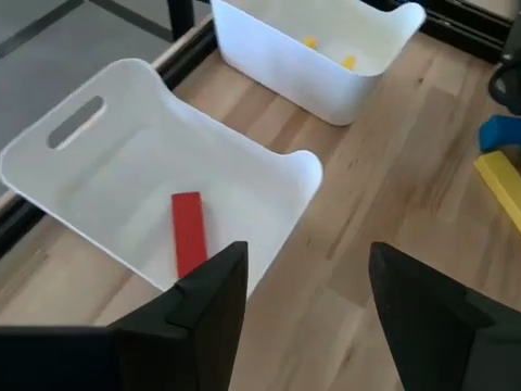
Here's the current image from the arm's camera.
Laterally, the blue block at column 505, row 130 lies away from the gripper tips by 8.8 in right.
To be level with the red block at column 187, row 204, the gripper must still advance 7.2 in.
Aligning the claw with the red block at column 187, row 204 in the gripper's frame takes 3.6 in left and 2.0 in down.
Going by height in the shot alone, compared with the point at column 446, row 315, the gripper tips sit higher.
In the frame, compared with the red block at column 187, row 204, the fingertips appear lower.
